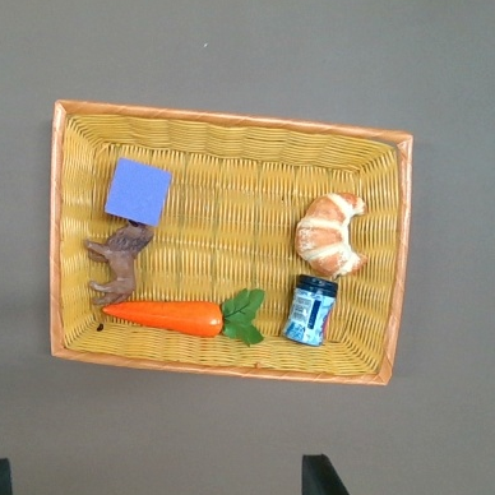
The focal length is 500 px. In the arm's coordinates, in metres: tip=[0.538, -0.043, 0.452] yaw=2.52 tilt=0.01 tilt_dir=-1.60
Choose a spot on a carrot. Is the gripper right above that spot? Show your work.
Carrot: at (202, 319)
Where the gripper would land: (182, 294)
Gap right in the picture: about 0.024 m
Gap up in the picture: about -0.027 m
Picture right, in the arm's axes = (cos(yaw), sin(yaw)) = (cos(2.52), sin(2.52)) = (-0.813, 0.582)
Picture up, in the arm's axes = (-sin(yaw), cos(yaw)) = (-0.582, -0.813)
Move = gap right * picture right + gap up * picture up = 0.024 * (-0.813, 0.582) + (-0.027) * (-0.582, -0.813) = (-0.004, 0.036) m
Target = tip + move = (0.538, -0.043) + (-0.004, 0.036) = (0.534, -0.007) m
Distance to move = sqrt((-0.004)^2 + 0.036^2) = 0.036 m
Lined up (within 0.02 m)? 0.036 >= 0.02, so no
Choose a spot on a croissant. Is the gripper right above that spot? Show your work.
Croissant: at (323, 240)
Where the gripper would land: (182, 294)
Gap right in the picture: about 0.162 m
Gap up in the picture: about 0.066 m
Picture right, in the arm's axes = (cos(yaw), sin(yaw)) = (cos(2.52), sin(2.52)) = (-0.813, 0.582)
Picture up, in the arm's axes = (-sin(yaw), cos(yaw)) = (-0.582, -0.813)
Move = gap right * picture right + gap up * picture up = 0.162 * (-0.813, 0.582) + 0.066 * (-0.582, -0.813) = (-0.170, 0.041) m
Target = tip + move = (0.538, -0.043) + (-0.170, 0.041) = (0.368, -0.002) m
Distance to move = sqrt((-0.170)^2 + 0.041^2) = 0.175 m
Lined up (within 0.02 m)? 0.175 >= 0.02, so no
